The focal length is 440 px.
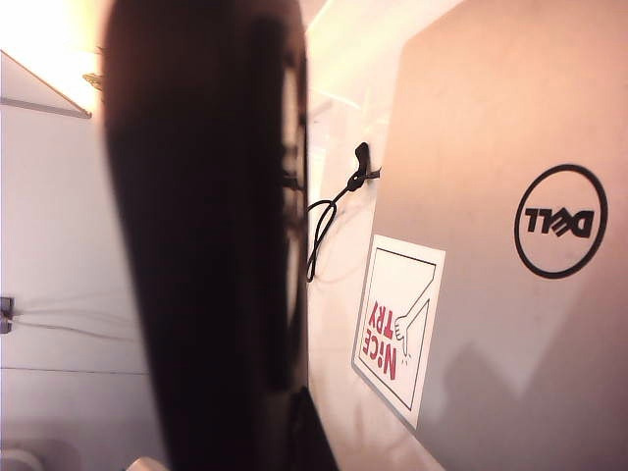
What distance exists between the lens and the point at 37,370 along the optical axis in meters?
1.07

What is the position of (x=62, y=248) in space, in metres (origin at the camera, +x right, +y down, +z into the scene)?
(-0.609, 0.035, 1.062)

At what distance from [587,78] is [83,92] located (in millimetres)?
1000

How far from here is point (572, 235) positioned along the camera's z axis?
148mm

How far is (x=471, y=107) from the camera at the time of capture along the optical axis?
0.21 meters

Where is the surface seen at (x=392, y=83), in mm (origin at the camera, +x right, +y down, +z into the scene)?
(59, -123, 367)

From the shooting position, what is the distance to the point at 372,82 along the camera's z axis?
0.41 meters

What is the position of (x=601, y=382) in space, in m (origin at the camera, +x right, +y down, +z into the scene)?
(0.083, 0.044, 0.131)

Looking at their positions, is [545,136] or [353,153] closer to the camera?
[545,136]

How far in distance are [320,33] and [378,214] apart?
1.420 feet

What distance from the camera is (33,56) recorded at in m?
0.74

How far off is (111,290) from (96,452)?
41.2 centimetres

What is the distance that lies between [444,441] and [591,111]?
14.7 cm

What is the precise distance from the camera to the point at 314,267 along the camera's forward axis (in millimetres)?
506

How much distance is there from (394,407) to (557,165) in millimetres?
154

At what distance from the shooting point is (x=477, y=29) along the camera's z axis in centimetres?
21.8

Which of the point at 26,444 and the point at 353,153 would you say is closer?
the point at 353,153

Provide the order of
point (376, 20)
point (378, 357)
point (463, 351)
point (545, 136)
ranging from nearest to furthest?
point (545, 136)
point (463, 351)
point (378, 357)
point (376, 20)

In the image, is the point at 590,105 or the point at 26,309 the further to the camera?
the point at 26,309

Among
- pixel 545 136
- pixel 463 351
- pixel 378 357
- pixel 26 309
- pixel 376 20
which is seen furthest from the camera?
pixel 26 309

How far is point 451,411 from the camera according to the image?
198 mm

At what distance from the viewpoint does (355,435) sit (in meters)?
0.34
